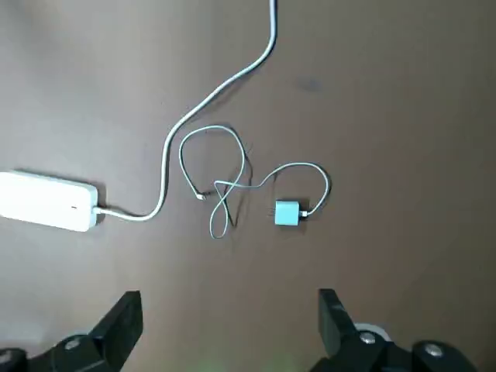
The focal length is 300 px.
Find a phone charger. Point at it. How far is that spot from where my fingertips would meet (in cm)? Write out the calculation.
Where the fingertips would meet: pixel (232, 292), depth ≈ 15.6 cm
Phone charger: pixel (287, 214), depth ≈ 55.0 cm
Forward = object depth - fingertip depth = 55.0 - 15.6 = 39.4 cm
Right of the fingertips ≈ 7.8 cm
Down from the fingertips ≈ -0.5 cm
Straight-line distance = √(forward² + right² + down²) = √(39.4² + 7.8² + (-0.5)²) = 40.2 cm
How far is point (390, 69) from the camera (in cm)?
50.8
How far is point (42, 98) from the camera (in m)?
0.550
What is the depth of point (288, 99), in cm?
52.8
